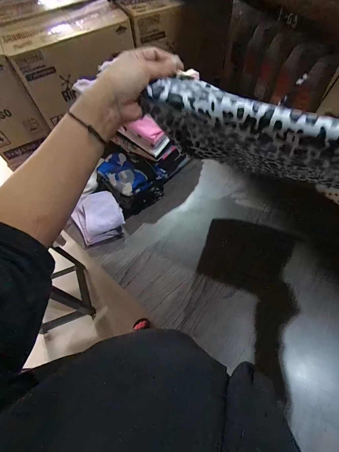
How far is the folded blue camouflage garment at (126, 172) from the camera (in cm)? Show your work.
Endpoints: (107, 157), (144, 190)
Actual size ≈ 14.8 cm
Apparent size = √((144 − 107)² + (190 − 157)²) = 50 px
Focal length ≈ 230 px
Distance = focal length × actual size / apparent size = 230 × 14.8 / 50 = 68.1 cm
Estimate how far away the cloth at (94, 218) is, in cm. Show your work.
Endpoints: (75, 224), (121, 208)
Actual size ≈ 14.1 cm
Apparent size = √((121 − 75)² + (224 − 208)²) = 49 px
Distance = focal length × actual size / apparent size = 230 × 14.1 / 49 = 66.2 cm
